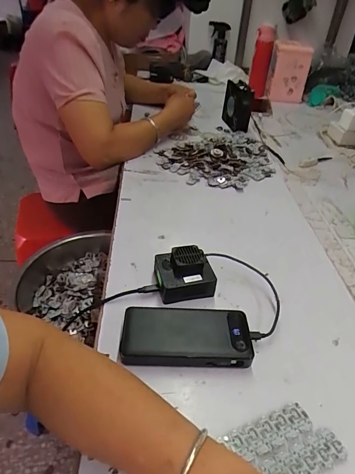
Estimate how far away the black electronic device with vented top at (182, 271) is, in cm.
50.7
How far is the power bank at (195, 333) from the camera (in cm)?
43.6
